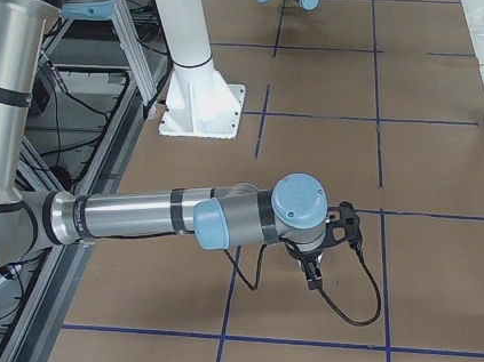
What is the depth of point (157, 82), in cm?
140.8
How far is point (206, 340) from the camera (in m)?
1.020
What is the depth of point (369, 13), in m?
1.877
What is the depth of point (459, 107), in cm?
150.5
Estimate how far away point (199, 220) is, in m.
0.601
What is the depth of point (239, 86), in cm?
155.1
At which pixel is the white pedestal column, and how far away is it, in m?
(198, 102), 1.371 m
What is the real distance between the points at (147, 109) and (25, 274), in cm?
107.3
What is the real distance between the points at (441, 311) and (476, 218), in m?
0.327
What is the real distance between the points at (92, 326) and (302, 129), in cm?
87.3
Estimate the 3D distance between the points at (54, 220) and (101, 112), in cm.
210.4
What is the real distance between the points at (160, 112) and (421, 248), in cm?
98.6
